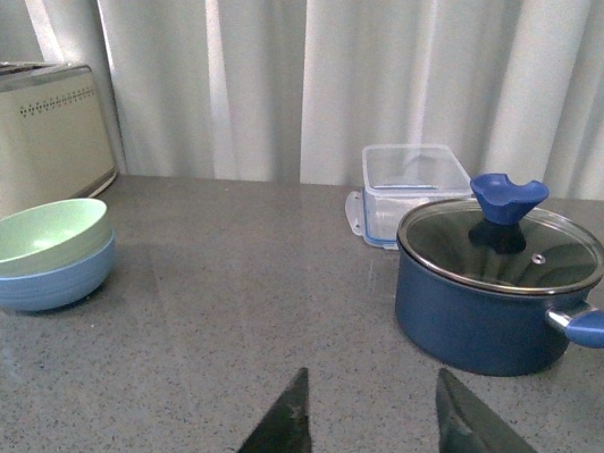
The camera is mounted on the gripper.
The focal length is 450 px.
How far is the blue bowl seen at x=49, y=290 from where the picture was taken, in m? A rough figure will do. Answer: 0.40
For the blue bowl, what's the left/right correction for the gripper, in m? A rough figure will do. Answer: left 0.26
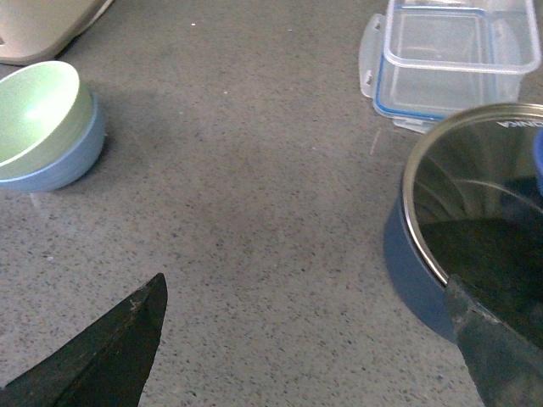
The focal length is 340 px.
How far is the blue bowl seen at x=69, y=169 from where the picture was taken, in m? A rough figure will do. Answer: 0.32
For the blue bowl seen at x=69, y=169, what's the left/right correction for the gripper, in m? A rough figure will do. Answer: left 0.20
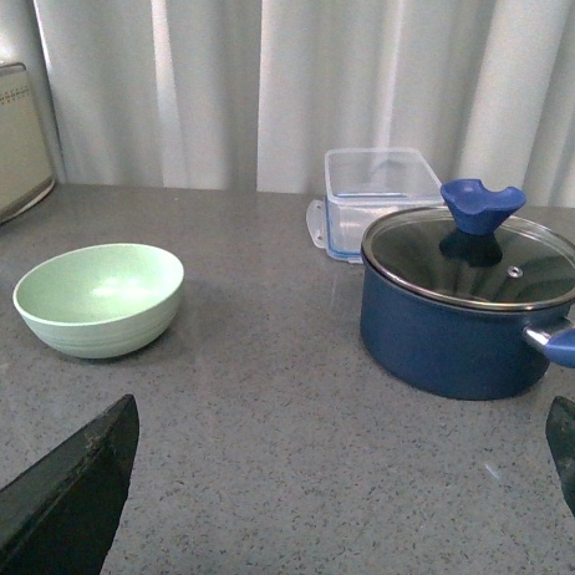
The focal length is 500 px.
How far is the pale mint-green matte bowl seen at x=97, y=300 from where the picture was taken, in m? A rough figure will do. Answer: 0.46
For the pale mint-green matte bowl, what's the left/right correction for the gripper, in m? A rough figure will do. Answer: left 0.19
